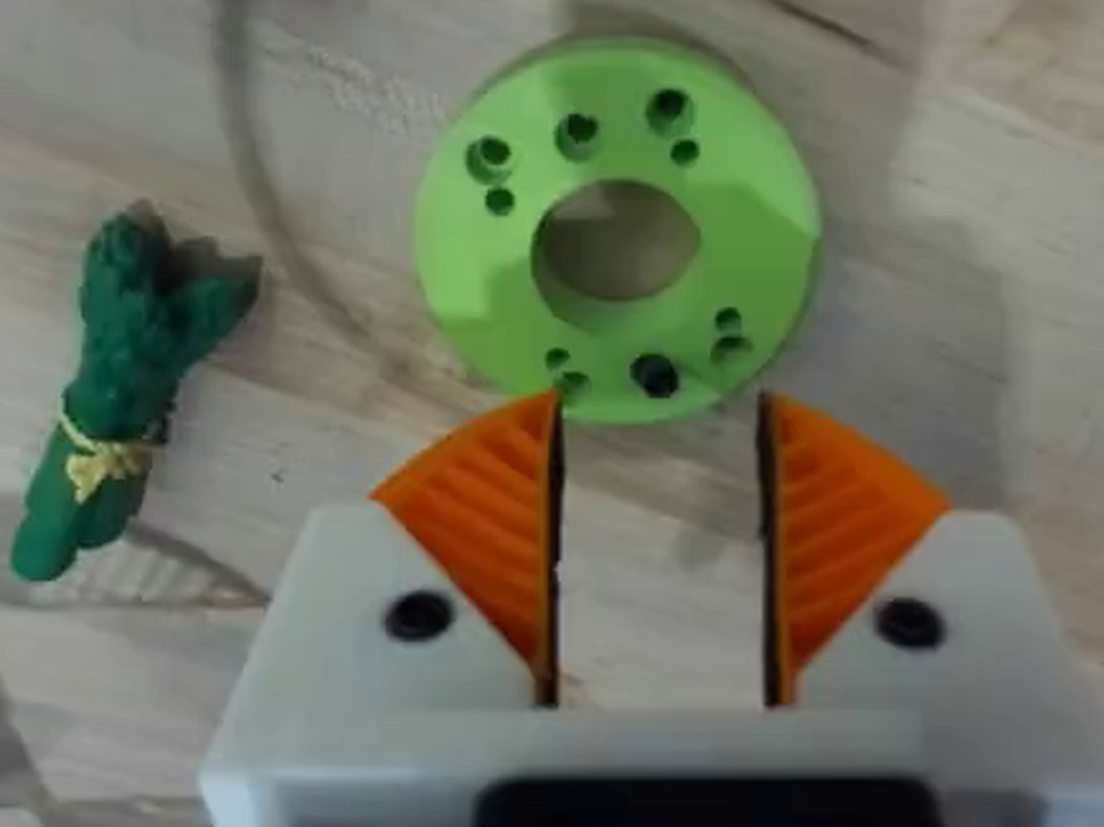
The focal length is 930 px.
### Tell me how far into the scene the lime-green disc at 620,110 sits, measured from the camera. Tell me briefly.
Seen from the camera, the lime-green disc at 620,110 lies at a depth of 18 cm.

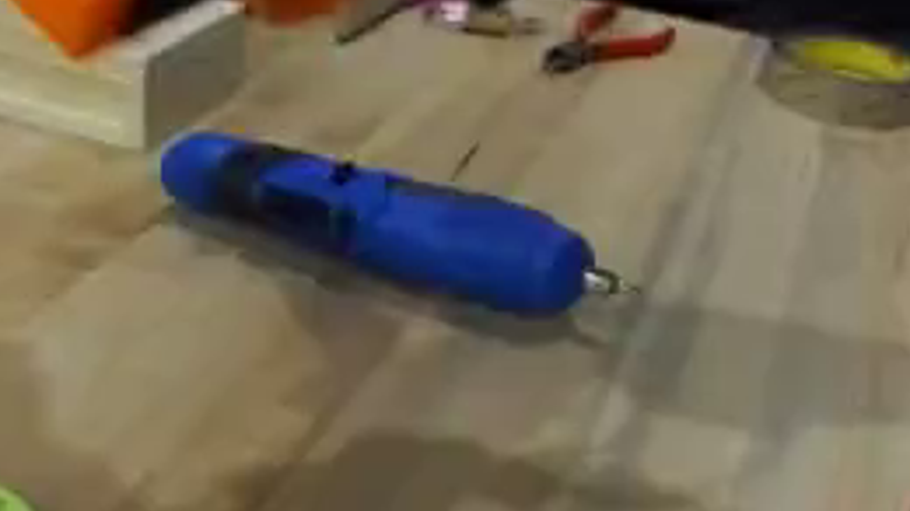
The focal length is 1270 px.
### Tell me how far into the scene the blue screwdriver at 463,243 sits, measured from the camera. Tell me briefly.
Seen from the camera, the blue screwdriver at 463,243 lies at a depth of 54 cm.

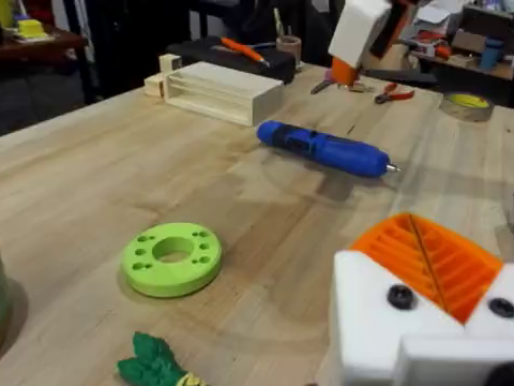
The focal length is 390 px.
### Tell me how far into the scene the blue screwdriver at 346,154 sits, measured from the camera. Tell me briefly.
Seen from the camera, the blue screwdriver at 346,154 lies at a depth of 54 cm.

